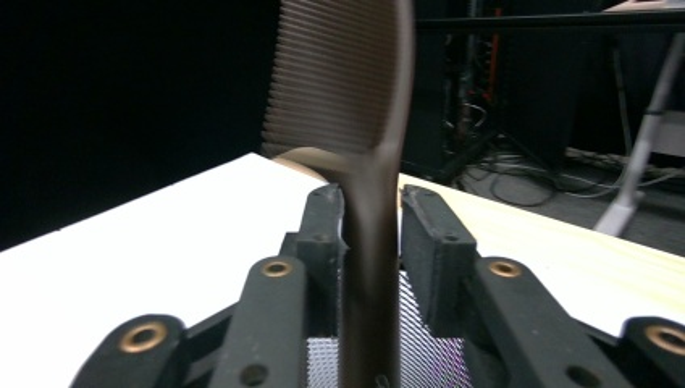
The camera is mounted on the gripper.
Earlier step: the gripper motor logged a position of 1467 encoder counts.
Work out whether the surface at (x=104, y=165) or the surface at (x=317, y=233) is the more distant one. surface at (x=104, y=165)
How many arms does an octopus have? Eight arms
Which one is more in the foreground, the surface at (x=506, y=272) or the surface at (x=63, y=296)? surface at (x=506, y=272)
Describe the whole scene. A black gripper holds a brown comb upright above a table with a white surface and a light wood edge. Some mesh material is visible below the gripper's jaws. The background is dark, with cables on the floor at the right.
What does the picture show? A black robotic gripper is holding a brown comb over a white and light wood table.
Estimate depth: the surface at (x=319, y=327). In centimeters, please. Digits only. 8
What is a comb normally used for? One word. Grooming
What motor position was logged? 1467 encoder counts
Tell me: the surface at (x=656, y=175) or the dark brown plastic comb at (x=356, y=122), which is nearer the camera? dark brown plastic comb at (x=356, y=122)
